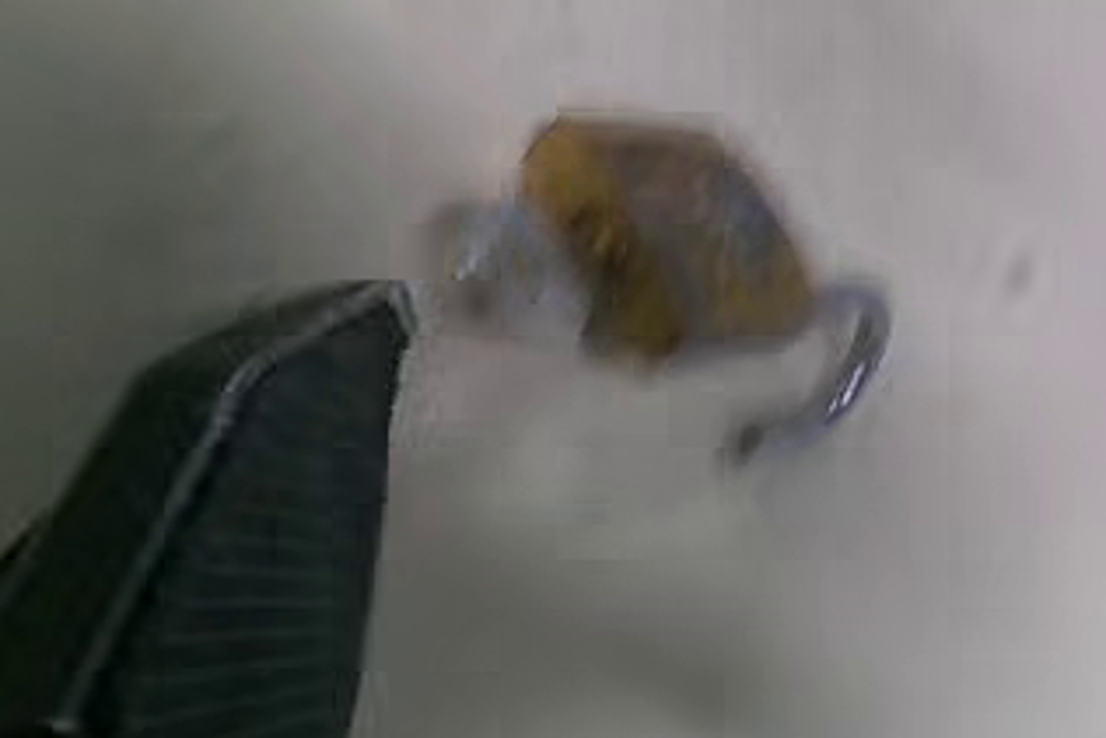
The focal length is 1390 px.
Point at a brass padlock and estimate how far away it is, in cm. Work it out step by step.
Location: (635, 243)
Edge pixels: (626, 360), (731, 154)
Apparent size = √((731 - 626)² + (360 - 154)²) = 231 px
True size ≈ 2.1 cm
Distance = focal length × true size / apparent size = 1390 × 2.1 / 231 = 12.6 cm
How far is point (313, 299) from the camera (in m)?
0.089
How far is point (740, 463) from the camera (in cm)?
14.6
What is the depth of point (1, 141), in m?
0.084
